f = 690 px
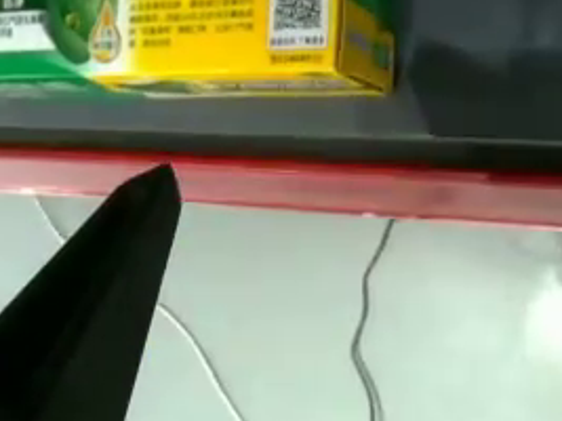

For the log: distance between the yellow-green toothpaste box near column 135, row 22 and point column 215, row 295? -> 108.2 centimetres
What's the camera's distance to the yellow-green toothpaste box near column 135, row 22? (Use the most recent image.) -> 22.1 centimetres
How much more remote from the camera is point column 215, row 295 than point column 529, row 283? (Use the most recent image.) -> 26.9 centimetres
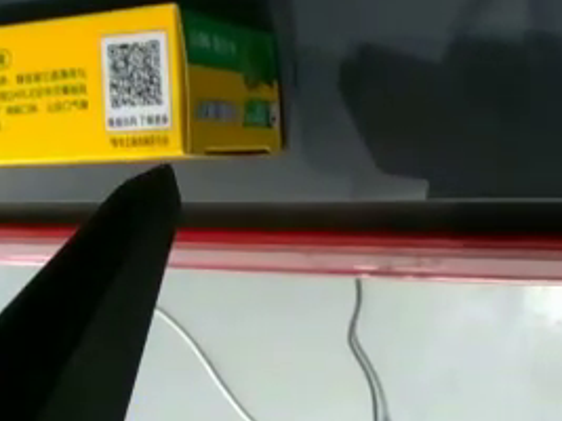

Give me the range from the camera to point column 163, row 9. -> 16.2 centimetres
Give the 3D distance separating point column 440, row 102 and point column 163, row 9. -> 7.1 centimetres
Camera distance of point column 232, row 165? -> 20.9 centimetres
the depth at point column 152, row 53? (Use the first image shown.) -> 21.8 centimetres
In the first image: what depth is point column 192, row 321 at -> 131.8 centimetres
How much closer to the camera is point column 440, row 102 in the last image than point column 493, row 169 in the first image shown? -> 4.3 centimetres
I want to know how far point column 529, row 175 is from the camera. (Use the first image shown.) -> 21.4 centimetres
